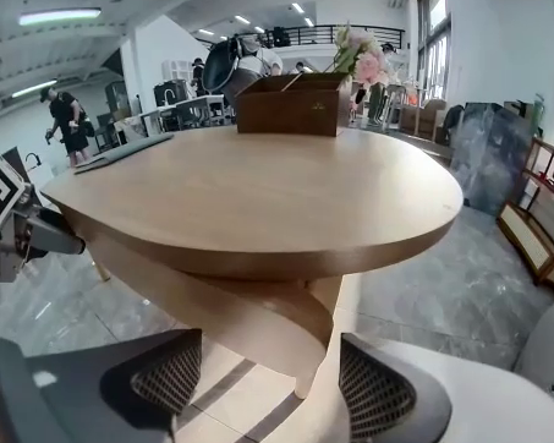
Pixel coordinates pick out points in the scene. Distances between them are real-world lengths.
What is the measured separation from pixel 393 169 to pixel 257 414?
49.0 cm

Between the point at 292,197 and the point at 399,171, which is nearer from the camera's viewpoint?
the point at 292,197

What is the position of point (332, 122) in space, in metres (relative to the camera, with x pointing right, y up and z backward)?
(0.085, 0.153, -0.268)

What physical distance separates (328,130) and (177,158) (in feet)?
0.723

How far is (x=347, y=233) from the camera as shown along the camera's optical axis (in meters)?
0.069

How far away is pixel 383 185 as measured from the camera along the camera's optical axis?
11.0 centimetres

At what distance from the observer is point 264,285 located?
2.79 inches

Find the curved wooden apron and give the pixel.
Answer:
(230, 300)

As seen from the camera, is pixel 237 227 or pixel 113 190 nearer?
pixel 237 227

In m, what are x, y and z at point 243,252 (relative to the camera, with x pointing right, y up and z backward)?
(-0.011, -0.011, -0.062)

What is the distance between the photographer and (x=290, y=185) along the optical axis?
10.9 centimetres

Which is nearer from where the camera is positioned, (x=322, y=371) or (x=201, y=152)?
(x=201, y=152)

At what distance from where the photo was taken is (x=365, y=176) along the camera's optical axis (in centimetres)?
12.2

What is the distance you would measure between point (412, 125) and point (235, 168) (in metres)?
3.688

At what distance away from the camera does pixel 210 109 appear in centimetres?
258.9

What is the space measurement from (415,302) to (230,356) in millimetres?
586

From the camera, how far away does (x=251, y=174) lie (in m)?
0.129

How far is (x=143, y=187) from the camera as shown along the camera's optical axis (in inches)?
4.93
